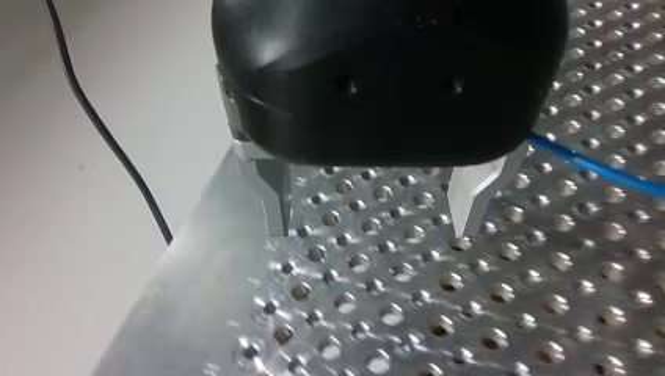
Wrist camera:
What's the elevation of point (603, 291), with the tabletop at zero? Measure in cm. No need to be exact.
~0 centimetres
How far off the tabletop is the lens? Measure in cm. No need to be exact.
~19 centimetres
